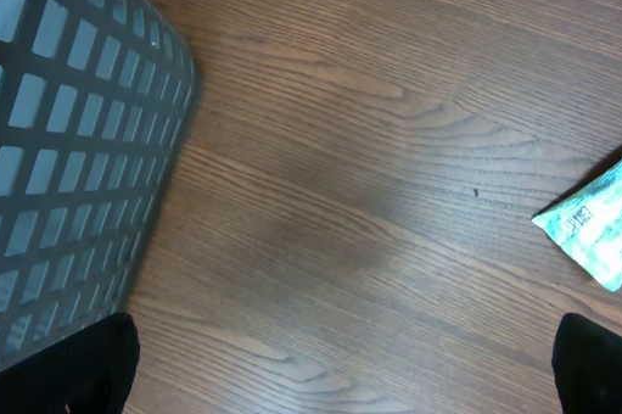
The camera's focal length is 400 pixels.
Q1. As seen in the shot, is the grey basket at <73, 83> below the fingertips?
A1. no

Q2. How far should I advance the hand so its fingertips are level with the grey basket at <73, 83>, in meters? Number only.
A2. 0.154

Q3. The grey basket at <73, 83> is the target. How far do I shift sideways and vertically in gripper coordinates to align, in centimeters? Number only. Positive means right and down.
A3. (-14.9, -3.2)

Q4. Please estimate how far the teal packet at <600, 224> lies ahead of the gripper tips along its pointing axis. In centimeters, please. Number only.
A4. 22.2

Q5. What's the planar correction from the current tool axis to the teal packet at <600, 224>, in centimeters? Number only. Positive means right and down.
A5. (22.5, 9.8)

